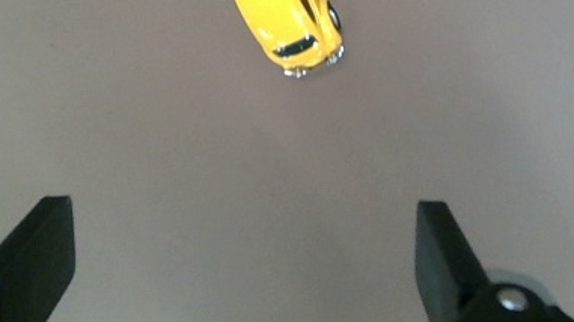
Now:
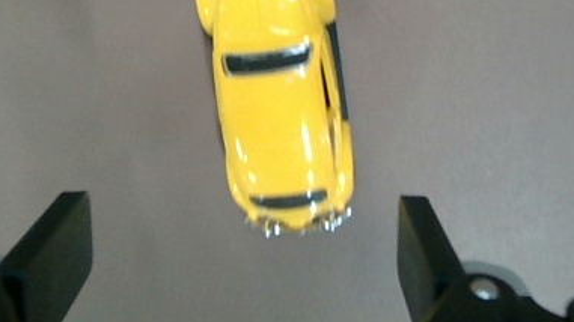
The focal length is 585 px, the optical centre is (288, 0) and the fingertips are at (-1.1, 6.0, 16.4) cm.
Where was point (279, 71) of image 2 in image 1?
out of view
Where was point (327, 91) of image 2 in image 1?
out of view
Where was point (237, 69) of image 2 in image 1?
out of view
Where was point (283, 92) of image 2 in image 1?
out of view
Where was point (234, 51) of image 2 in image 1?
out of view
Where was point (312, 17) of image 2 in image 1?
out of view
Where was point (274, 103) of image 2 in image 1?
out of view
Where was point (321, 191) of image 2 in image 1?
[313, 37]
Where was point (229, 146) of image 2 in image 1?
[252, 25]
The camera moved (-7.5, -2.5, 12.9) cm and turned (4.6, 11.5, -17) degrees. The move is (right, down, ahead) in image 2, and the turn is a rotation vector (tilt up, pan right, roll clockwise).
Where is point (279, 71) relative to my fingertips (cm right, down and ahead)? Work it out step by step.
Same point in image 1: out of view, so can't triangulate
Depth ≈ 18.8 cm
Right of the camera = (x - centre x) × depth / focal length = (279 - 288) × 18.8 / 585 = -0.3 cm
Down from the camera = (y - centre y) × depth / focal length = (71 - 0) × 18.8 / 585 = 2.3 cm
From the fingertips = (right, down, depth) - fingertips = (-0.3, 2.3, 18.8) - (-1.1, 6.0, 16.4) = (0.8, -3.7, 2.4) cm
Is that point where the fingertips would close? no
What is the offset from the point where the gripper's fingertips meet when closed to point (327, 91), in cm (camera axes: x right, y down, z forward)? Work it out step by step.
Same point in image 1: out of view, so can't triangulate
Depth ≈ 20.0 cm
Right of the camera = (x - centre x) × depth / focal length = (327 - 288) × 20.0 / 585 = 1.3 cm
Down from the camera = (y - centre y) × depth / focal length = (91 - 0) × 20.0 / 585 = 3.1 cm
From the fingertips = (right, down, depth) - fingertips = (1.3, 3.1, 20.0) - (-1.1, 6.0, 16.4) = (2.4, -2.9, 3.6) cm
Is that point where the fingertips would close? no
